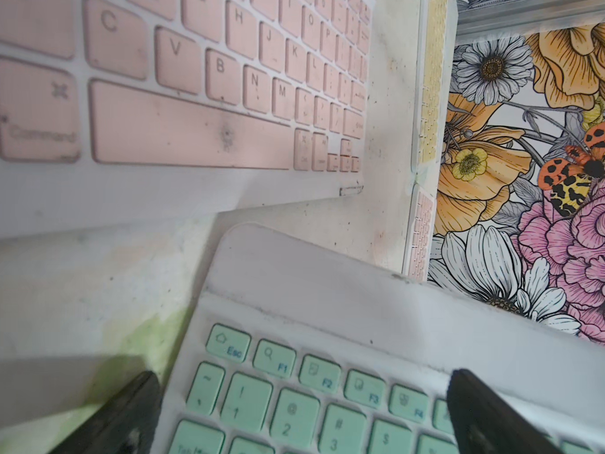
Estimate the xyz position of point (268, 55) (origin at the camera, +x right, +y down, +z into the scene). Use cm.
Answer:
(-1.4, -6.5, 11.9)

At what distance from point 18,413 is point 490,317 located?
14.6 cm

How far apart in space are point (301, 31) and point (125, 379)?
14.5 centimetres

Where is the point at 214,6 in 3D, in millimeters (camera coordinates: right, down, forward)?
(-28, -67, 95)

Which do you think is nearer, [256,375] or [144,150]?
[144,150]

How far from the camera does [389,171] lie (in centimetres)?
28.1

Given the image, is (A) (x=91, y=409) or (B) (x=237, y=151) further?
(B) (x=237, y=151)

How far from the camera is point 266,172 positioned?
128 millimetres

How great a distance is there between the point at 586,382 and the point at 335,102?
16.3 centimetres

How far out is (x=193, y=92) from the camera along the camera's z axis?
3.69 inches

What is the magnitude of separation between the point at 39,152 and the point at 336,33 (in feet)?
0.494

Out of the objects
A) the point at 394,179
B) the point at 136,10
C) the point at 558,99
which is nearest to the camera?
the point at 136,10

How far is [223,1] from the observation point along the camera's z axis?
99 mm

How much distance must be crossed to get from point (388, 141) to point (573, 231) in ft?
1.441

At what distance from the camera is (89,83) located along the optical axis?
0.071m

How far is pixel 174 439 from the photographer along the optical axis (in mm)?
99

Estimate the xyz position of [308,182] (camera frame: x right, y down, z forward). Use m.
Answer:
(0.003, -0.022, 0.157)

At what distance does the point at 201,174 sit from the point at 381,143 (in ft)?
0.630

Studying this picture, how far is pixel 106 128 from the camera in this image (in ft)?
0.246

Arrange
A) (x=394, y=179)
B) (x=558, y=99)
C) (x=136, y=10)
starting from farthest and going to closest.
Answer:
(x=558, y=99) > (x=394, y=179) > (x=136, y=10)

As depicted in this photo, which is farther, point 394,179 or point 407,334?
point 394,179

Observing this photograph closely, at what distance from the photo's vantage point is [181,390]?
10.1 cm

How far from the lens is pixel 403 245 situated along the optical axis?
35.1 centimetres
